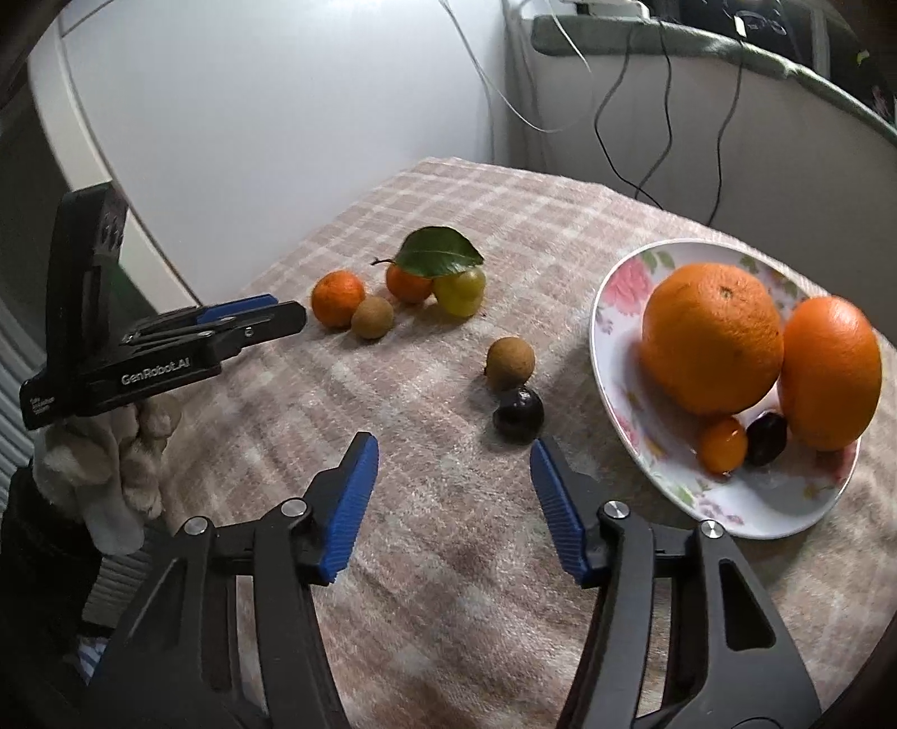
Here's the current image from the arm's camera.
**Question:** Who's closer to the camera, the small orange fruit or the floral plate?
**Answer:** small orange fruit

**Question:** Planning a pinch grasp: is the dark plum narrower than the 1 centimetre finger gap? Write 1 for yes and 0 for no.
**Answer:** 0

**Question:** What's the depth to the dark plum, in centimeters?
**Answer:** 15.0

